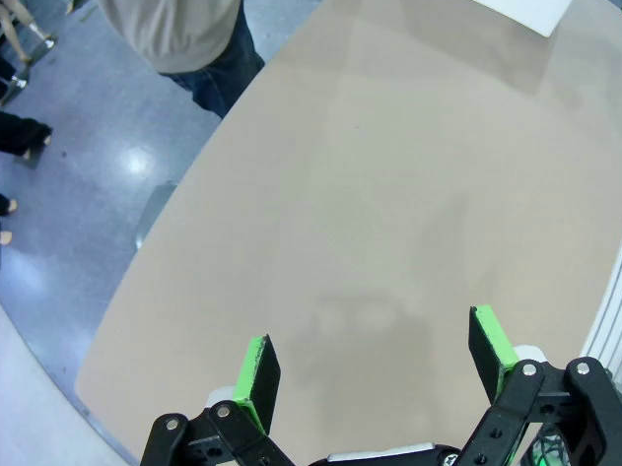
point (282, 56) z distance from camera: 0.51 metres
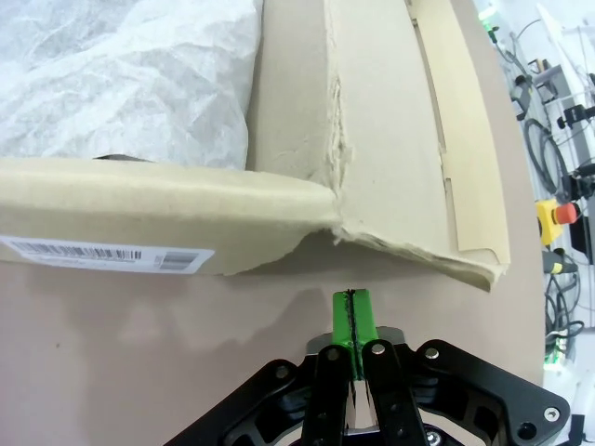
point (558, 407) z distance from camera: 0.06 metres
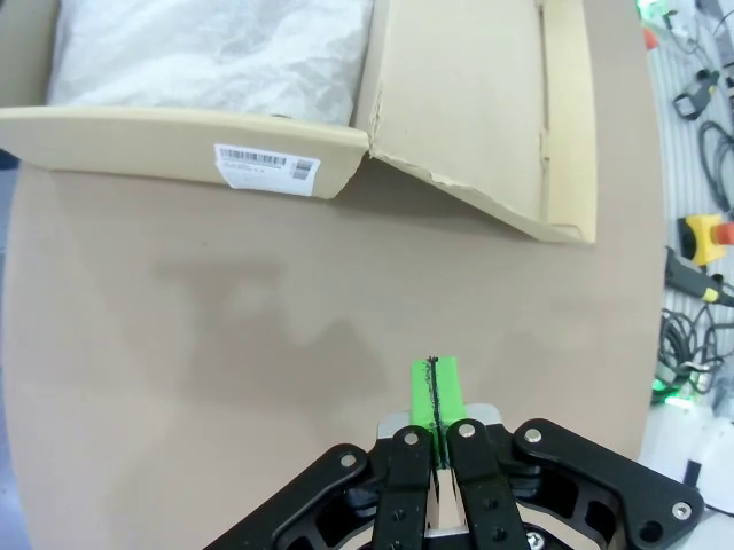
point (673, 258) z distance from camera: 0.50 metres
